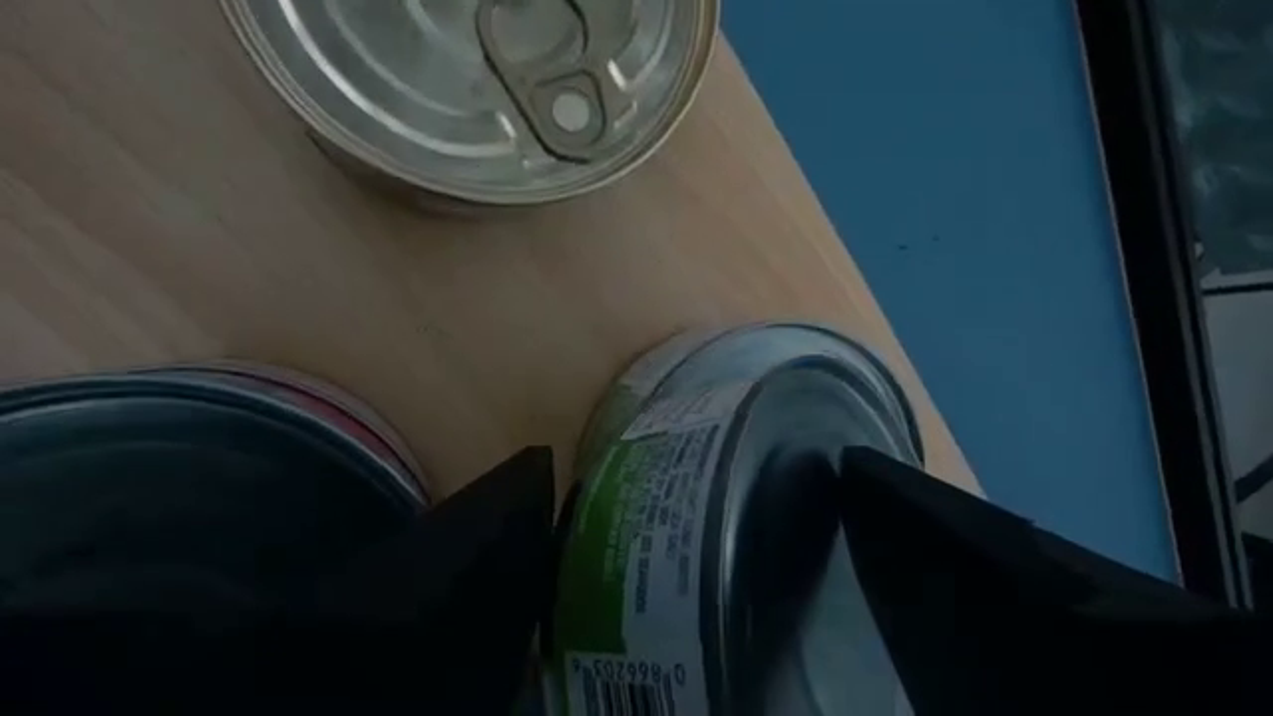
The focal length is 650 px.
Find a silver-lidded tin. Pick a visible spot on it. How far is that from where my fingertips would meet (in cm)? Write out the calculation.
Where the fingertips would meet: pixel (704, 471), depth ≈ 10.9 cm
Silver-lidded tin: pixel (498, 100), depth ≈ 11.2 cm
Forward = object depth - fingertip depth = 11.2 - 10.9 = 0.3 cm
Right of the fingertips ≈ -3.5 cm
Down from the fingertips ≈ -6.4 cm
Distance = √(forward² + right² + down²) = √(0.3² + (-3.5)² + (-6.4)²) = 7.3 cm
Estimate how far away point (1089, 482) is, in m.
0.303
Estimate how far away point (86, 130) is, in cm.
12.1
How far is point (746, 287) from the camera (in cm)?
17.9
